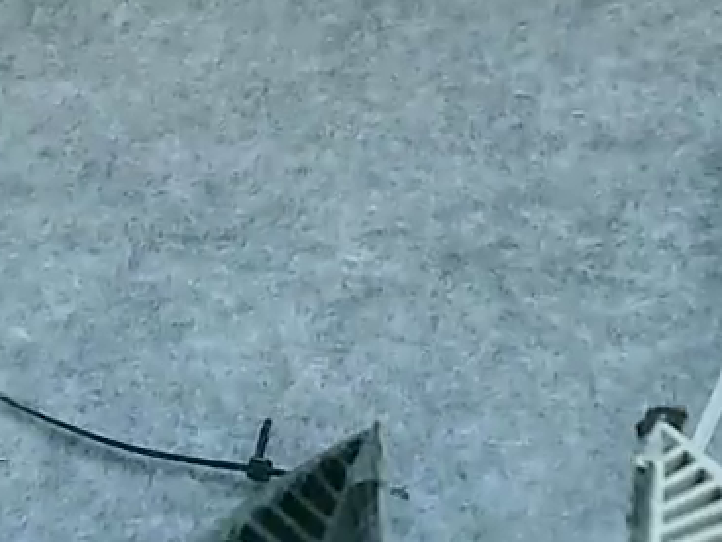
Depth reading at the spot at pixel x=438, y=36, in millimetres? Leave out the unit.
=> 248
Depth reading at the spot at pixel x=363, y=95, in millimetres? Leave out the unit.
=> 245
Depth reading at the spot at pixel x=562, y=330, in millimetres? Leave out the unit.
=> 196
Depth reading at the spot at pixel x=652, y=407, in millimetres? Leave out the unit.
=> 181
